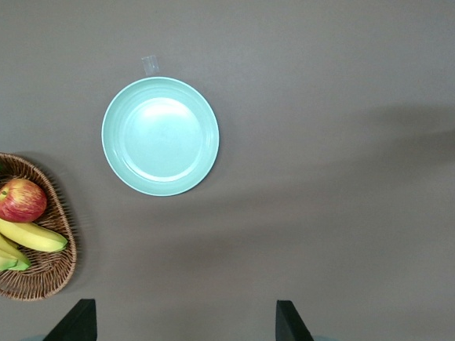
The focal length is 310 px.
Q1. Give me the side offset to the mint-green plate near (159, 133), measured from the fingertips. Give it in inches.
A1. 2.8 in to the left

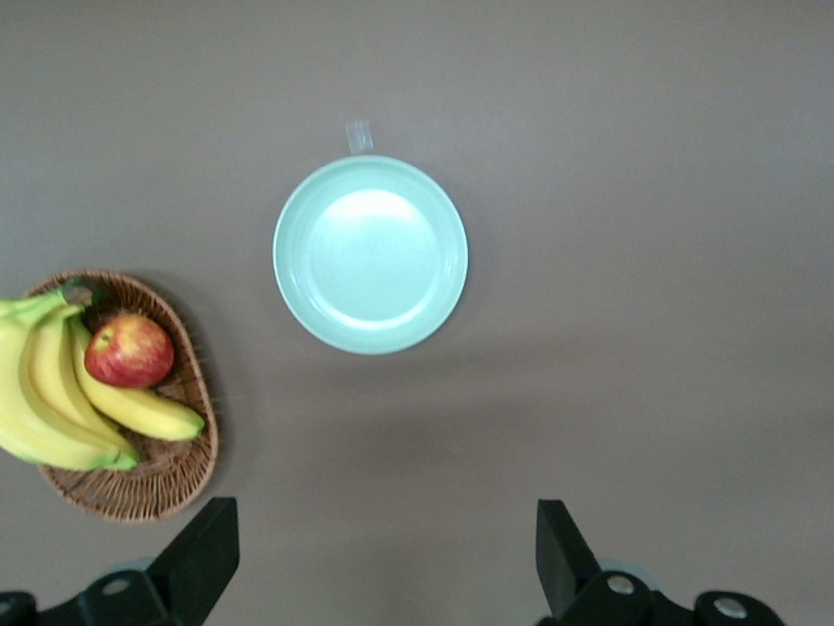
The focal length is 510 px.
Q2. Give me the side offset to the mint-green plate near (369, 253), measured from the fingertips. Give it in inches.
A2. 1.8 in to the left

